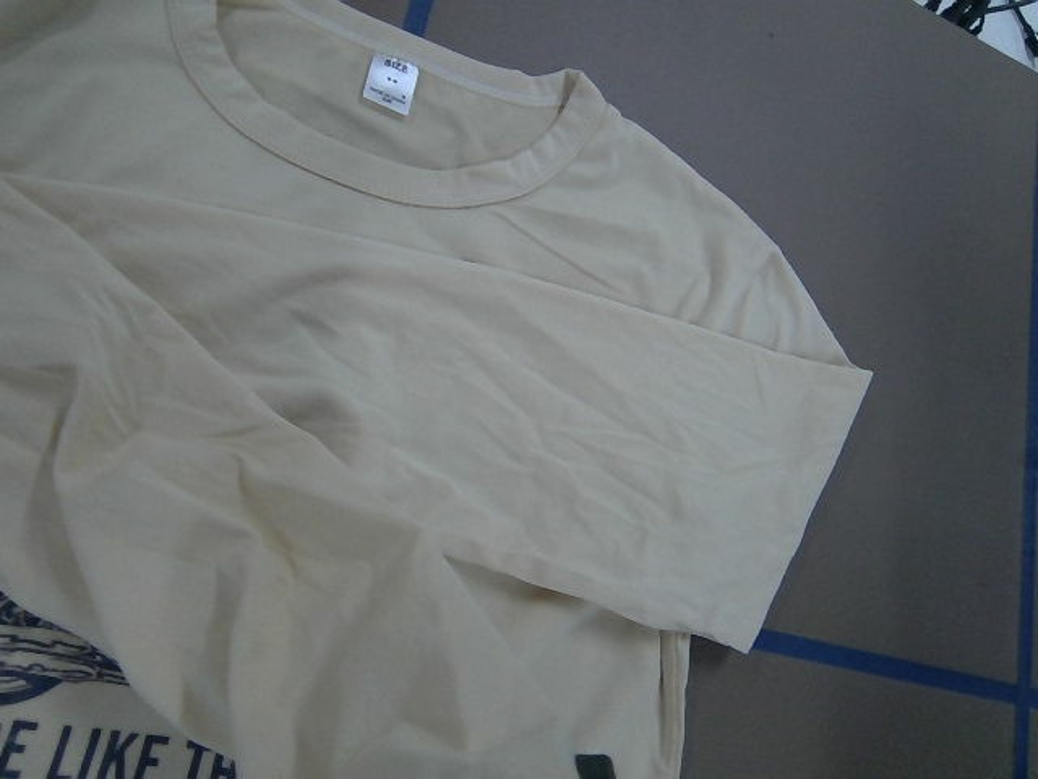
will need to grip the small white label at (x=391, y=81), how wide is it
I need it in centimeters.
about 2.1 cm
